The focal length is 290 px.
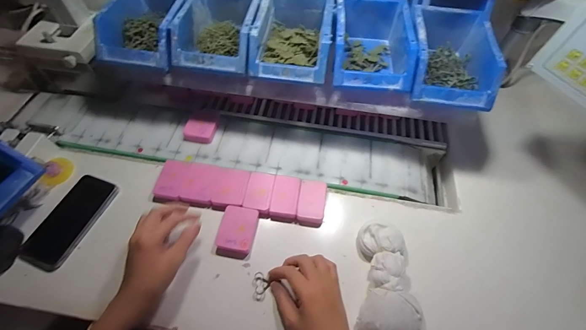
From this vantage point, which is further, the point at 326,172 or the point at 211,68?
the point at 326,172

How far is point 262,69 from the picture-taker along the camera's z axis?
46.2 cm

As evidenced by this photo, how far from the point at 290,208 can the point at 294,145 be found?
133mm

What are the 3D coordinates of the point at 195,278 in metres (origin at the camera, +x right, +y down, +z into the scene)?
(-0.142, 0.166, 0.428)

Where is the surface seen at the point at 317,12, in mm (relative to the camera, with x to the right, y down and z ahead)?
(45, -275, 528)

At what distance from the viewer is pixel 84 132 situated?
55.7 cm

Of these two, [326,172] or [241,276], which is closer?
[241,276]

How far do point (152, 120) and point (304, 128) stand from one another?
0.30 metres

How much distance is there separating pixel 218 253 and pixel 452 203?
40.5 centimetres

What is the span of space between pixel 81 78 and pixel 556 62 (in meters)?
0.86

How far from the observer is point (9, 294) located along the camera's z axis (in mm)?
416

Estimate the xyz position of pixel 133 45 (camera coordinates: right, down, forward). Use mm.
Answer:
(-278, -208, 508)

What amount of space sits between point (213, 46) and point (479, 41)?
44.6 cm

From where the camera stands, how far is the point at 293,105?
609mm

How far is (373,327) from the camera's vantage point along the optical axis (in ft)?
1.22

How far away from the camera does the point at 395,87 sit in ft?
1.49

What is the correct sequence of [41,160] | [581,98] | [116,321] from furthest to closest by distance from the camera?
[41,160] > [581,98] > [116,321]

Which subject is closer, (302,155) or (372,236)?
(372,236)

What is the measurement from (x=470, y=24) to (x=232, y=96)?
1.498 ft

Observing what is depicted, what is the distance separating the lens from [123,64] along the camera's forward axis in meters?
0.48

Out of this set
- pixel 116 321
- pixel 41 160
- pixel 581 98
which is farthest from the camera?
pixel 41 160

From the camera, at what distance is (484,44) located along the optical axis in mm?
461

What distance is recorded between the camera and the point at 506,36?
2.031ft
